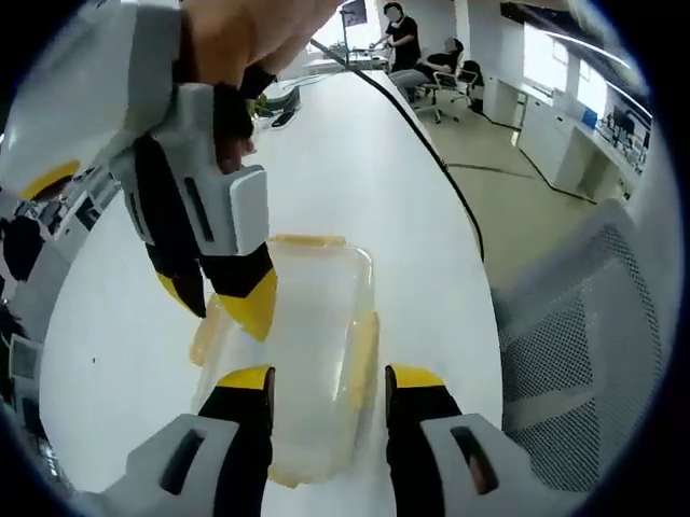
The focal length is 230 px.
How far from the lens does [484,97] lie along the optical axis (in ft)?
6.808

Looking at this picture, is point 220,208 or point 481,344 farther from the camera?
point 481,344

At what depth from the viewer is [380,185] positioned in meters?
0.330

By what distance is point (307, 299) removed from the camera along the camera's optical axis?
0.233 meters

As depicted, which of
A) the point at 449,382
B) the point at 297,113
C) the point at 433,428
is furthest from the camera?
the point at 297,113

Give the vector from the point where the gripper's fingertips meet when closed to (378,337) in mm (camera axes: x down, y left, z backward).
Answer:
(20, -37, -76)

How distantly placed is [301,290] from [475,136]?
2789 mm

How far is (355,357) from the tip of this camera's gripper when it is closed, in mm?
78

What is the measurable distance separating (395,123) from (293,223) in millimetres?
392

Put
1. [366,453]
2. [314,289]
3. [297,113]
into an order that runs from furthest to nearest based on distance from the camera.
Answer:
1. [297,113]
2. [314,289]
3. [366,453]

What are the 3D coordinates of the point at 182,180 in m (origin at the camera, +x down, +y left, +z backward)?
(-0.029, 0.057, -0.065)

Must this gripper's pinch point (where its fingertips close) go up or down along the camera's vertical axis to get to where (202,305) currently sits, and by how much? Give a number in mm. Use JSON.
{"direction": "up", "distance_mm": 19}

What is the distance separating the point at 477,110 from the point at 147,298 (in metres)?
3.884

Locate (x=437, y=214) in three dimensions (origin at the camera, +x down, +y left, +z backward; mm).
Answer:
(-61, -128, -283)

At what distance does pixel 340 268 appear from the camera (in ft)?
0.822

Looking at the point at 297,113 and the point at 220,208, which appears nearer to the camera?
the point at 220,208

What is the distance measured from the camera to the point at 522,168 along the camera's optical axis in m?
1.606

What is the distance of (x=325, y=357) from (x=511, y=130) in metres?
3.575

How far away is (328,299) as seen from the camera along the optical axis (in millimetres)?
230

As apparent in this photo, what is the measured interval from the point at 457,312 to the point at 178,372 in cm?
31.4

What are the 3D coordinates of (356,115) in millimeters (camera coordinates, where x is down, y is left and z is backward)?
(-393, -42, -531)

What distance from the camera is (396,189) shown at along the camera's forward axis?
1.056ft

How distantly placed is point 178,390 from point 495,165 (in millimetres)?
2418

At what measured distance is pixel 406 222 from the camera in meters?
0.280

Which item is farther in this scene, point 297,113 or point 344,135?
point 297,113

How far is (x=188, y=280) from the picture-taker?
12.1cm

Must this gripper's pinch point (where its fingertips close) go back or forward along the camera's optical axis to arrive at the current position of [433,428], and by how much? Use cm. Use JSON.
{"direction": "back", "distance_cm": 7.3}
